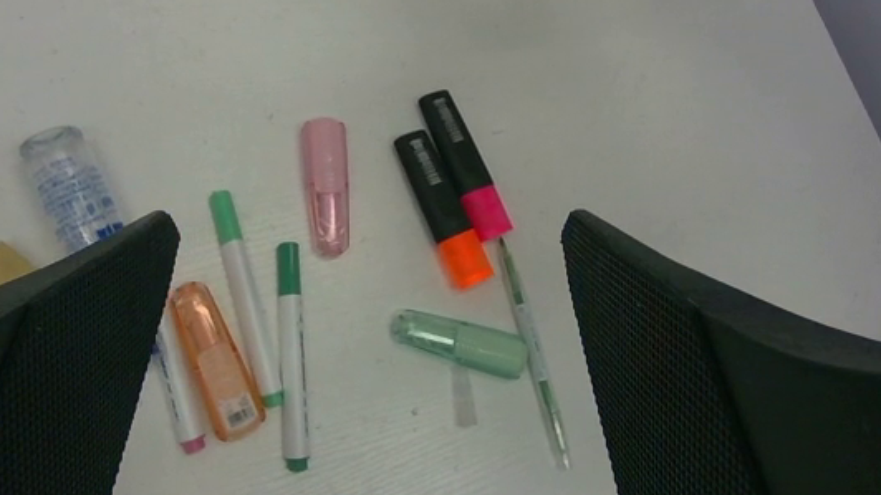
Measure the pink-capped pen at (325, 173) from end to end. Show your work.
Actual size ~ 8.5 cm
Edges: (321, 118), (333, 256)
Size in the image = sqrt((333 - 321)**2 + (256 - 118)**2) = 139 px
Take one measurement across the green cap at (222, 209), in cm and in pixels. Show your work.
Actual size ~ 3.0 cm
Edges: (218, 190), (230, 240)
Size in the image = sqrt((230 - 218)**2 + (240 - 190)**2) = 51 px
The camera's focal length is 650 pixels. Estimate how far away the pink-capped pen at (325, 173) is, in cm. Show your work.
Distance = focal length * actual size / size in the image = 650 * 8.5 / 139 = 39.7 cm
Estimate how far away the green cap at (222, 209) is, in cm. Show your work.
Distance = focal length * actual size / size in the image = 650 * 3.0 / 51 = 38.2 cm
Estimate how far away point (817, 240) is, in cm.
52.7
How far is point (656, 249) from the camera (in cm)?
47.1
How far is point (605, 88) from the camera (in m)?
0.504
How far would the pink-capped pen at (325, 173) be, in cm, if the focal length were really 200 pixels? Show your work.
Distance = focal length * actual size / size in the image = 200 * 8.5 / 139 = 12.2 cm
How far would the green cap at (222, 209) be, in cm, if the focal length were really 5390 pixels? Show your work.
Distance = focal length * actual size / size in the image = 5390 * 3.0 / 51 = 317.1 cm
